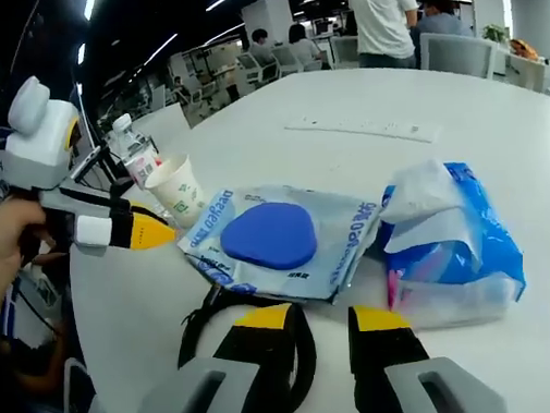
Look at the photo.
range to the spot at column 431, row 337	11.9 centimetres.
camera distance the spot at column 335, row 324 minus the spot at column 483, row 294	6.9 centimetres.
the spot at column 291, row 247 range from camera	20.8 centimetres.
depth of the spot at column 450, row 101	37.3 centimetres.
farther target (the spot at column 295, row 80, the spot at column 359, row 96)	The spot at column 295, row 80.
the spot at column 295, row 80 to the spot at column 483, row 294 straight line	100.0 centimetres.
